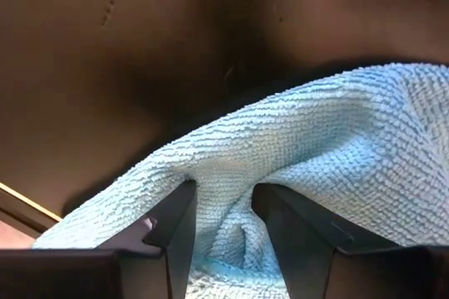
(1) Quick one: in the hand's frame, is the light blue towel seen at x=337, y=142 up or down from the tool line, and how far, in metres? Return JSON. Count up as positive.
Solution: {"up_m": 0.026}
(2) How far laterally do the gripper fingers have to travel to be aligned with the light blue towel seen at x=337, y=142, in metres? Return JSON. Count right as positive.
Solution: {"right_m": 0.031}
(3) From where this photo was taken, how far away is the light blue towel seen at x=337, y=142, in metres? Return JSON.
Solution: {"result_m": 0.089}
